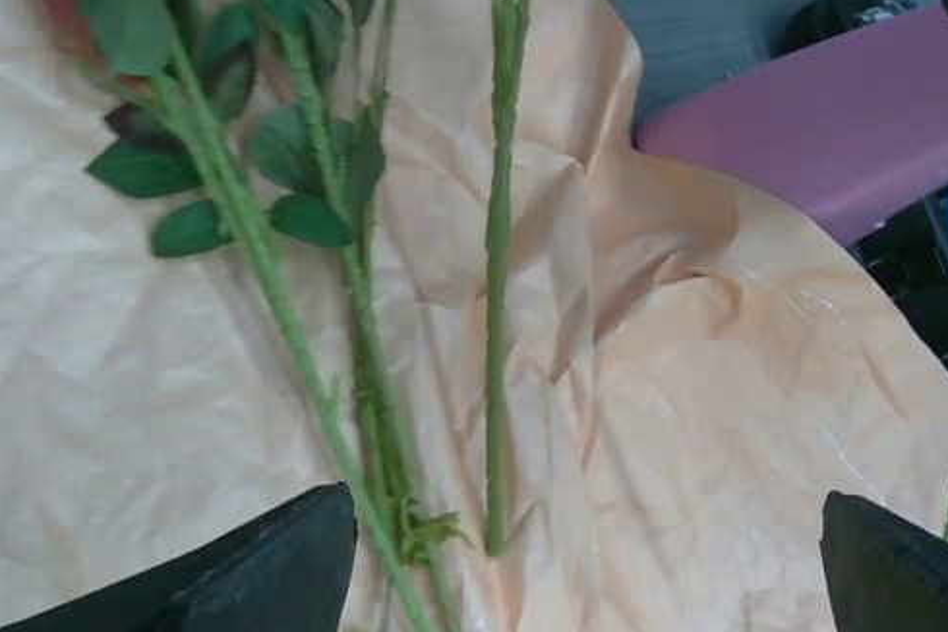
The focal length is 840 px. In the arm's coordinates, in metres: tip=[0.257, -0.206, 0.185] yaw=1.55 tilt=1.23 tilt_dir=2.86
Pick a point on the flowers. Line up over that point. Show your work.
Flowers: pixel (360, 383)
Where the gripper would land: (288, 566)
Error right in the image ≈ 0.016 m
Error up in the image ≈ 0.064 m
Image right, in the arm's axes = (cos(yaw), sin(yaw)) = (cos(1.55), sin(1.55)) = (0.021, 1.000)
Image up, in the arm's axes = (-sin(yaw), cos(yaw)) = (-1.000, 0.021)
Move = error right * image right + error up * image up = 0.016 * (0.021, 1.000) + 0.064 * (-1.000, 0.021) = (-0.064, 0.017) m
Goal = tip + move = (0.257, -0.206) + (-0.064, 0.017) = (0.193, -0.189) m
Length of the move = sqrt((-0.064)^2 + 0.017^2) = 0.066 m
Already lined up (within 0.02 m)? 0.066 >= 0.02, so no
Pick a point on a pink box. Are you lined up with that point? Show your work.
Pink box: pixel (834, 122)
Where the gripper would land: (288, 566)
Error right in the image ≈ 0.182 m
Error up in the image ≈ 0.192 m
Image right, in the arm's axes = (cos(yaw), sin(yaw)) = (cos(1.55), sin(1.55)) = (0.021, 1.000)
Image up, in the arm's axes = (-sin(yaw), cos(yaw)) = (-1.000, 0.021)
Move = error right * image right + error up * image up = 0.182 * (0.021, 1.000) + 0.192 * (-1.000, 0.021) = (-0.188, 0.186) m
Goal = tip + move = (0.257, -0.206) + (-0.188, 0.186) = (0.069, -0.020) m
Length of the move = sqrt((-0.188)^2 + 0.186^2) = 0.264 m
Lined up (within 0.02 m)? 0.264 >= 0.02, so no
